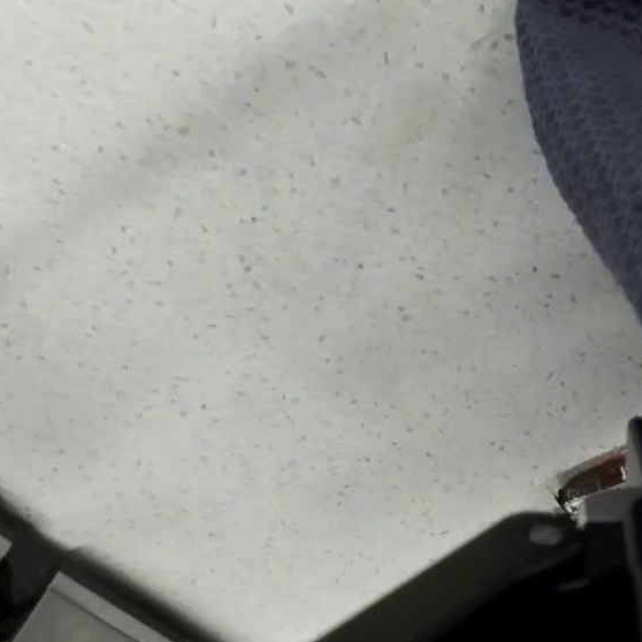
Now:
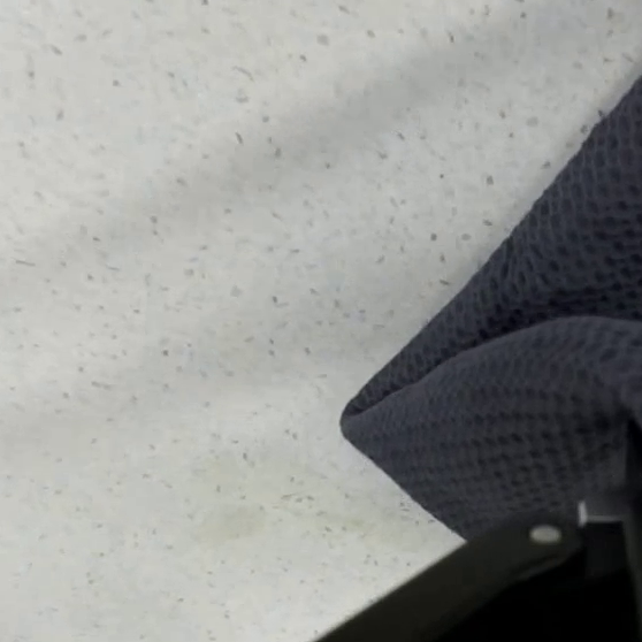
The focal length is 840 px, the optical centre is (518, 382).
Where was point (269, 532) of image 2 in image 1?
[460, 116]
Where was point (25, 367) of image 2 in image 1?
out of view
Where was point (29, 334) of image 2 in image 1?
out of view
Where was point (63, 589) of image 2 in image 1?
[217, 291]
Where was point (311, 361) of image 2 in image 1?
out of view
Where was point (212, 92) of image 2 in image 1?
out of view
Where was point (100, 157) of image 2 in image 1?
out of view
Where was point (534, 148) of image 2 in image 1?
out of view
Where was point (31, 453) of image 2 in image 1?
[139, 72]
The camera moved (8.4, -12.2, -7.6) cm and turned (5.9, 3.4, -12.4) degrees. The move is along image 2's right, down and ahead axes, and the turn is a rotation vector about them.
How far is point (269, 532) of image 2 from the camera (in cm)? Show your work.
In image 1: (460, 116)
Lens distortion: small
Corrected for the turn = (460, 116) rotated by (-5.9, -3.4, 12.4) degrees = (460, 196)
Shift in y = 196 - 532 = -336 px
Pixels from centre = 196 - 382 = -186 px
Depth = (focal length × move down - pixels from centre × move ahead) / shift = (840 × (-12.2) - (-186) × (-7.6)) / (-336) = (-10248 - 1413.6) / (-336) = -11661.6 / (-336) = 34.7 cm
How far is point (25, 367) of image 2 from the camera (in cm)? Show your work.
In image 1: out of view, so can't triangulate
Depth by eye ≈ 31.3 cm
